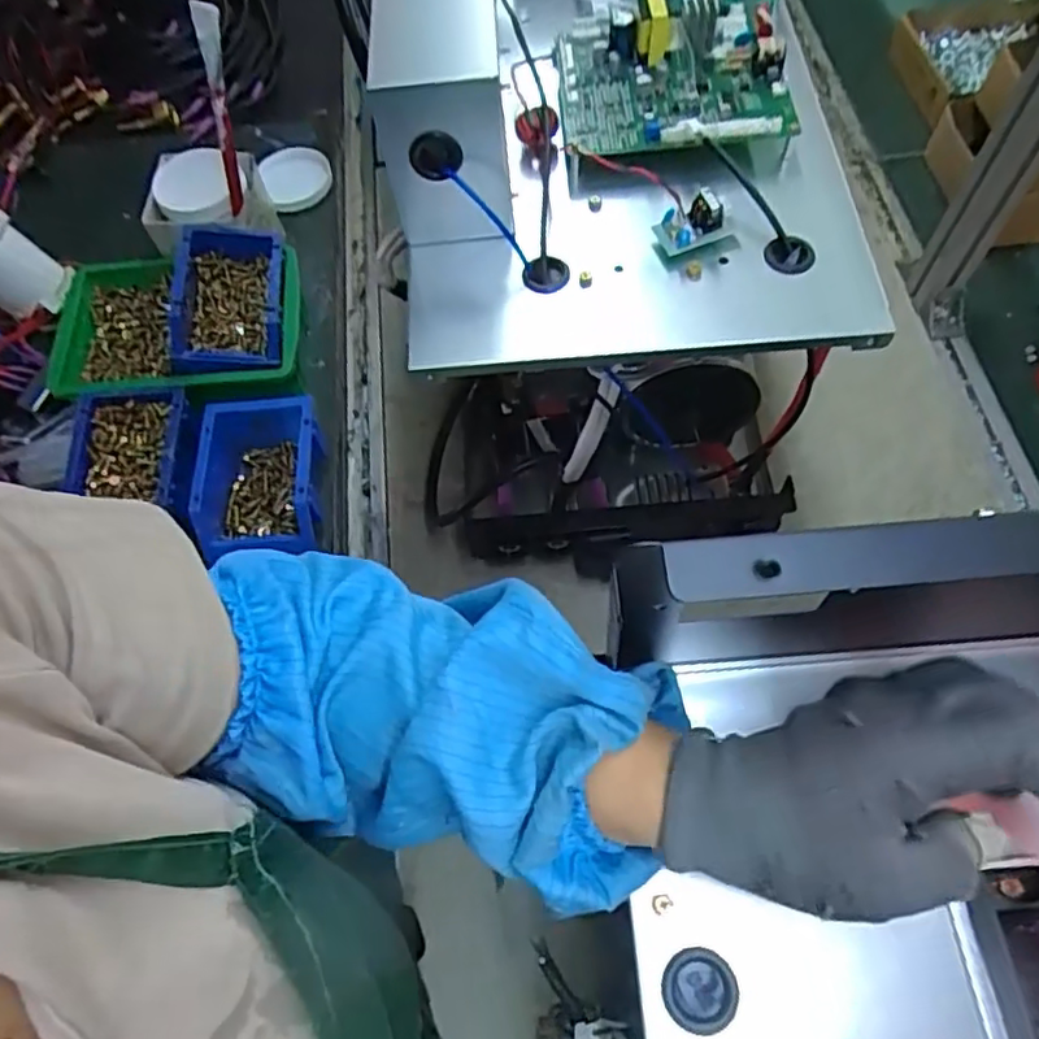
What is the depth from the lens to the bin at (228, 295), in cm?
79.5
